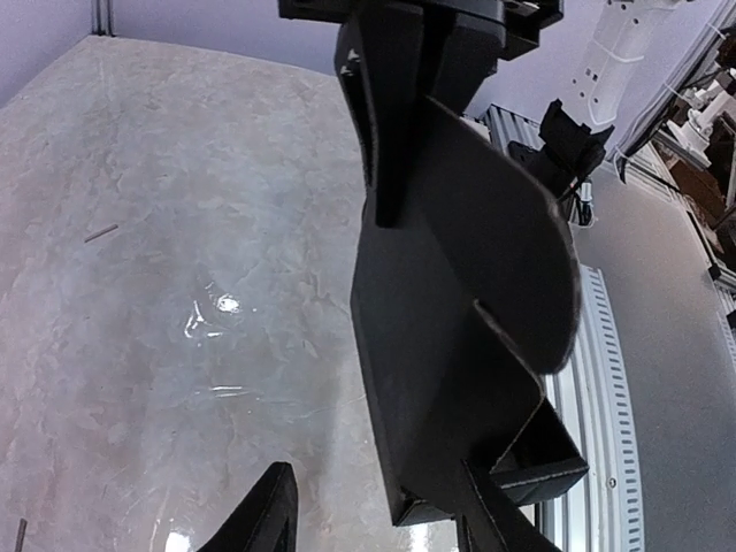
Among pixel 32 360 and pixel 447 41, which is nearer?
pixel 447 41

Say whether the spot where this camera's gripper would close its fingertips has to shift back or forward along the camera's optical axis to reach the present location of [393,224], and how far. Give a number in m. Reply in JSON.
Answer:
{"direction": "forward", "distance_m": 0.044}

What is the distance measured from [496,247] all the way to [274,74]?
56.4 cm

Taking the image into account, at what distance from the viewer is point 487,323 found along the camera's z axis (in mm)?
77

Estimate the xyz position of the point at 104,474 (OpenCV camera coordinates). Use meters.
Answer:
(-0.184, 0.137, 0.217)

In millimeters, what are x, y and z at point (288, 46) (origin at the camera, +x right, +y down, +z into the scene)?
(-128, -364, 564)

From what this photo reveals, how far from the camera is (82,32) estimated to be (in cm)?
48.8

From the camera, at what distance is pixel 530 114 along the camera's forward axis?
26.98 inches

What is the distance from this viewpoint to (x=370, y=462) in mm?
283

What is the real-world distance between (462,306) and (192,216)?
33.6cm

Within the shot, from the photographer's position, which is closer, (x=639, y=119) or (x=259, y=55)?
(x=259, y=55)

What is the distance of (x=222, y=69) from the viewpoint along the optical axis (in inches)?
19.93

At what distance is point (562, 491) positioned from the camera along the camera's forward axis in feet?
0.46

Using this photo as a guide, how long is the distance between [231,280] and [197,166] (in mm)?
148

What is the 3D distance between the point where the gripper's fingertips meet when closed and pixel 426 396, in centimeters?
2.6

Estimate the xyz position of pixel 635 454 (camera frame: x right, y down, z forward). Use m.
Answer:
(0.288, 0.192, 0.345)

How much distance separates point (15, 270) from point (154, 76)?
1.100 ft

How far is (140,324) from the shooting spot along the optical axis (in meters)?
0.29

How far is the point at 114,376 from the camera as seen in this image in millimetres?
258

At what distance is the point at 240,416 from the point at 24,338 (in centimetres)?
19.5

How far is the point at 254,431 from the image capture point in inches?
10.70

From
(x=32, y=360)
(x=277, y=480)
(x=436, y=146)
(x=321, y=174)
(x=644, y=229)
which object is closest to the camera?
(x=277, y=480)

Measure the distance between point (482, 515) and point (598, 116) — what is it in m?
0.47

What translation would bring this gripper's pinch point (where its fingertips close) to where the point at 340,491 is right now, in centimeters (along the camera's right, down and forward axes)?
(-2.2, 10.4, 17.0)

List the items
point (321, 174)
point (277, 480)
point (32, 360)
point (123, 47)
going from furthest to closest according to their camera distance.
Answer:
point (123, 47) > point (321, 174) > point (32, 360) > point (277, 480)

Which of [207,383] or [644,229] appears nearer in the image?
[207,383]

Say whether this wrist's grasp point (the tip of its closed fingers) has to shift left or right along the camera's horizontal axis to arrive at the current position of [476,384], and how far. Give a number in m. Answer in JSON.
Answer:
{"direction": "right", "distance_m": 0.022}
